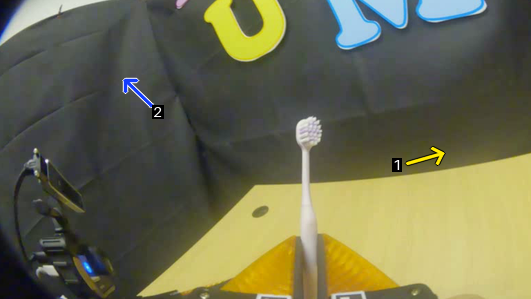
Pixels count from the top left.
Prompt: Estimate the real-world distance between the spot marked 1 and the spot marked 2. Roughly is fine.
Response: 117 cm

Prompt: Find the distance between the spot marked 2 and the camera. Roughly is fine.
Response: 80 cm

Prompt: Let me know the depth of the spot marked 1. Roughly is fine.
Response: 39 cm

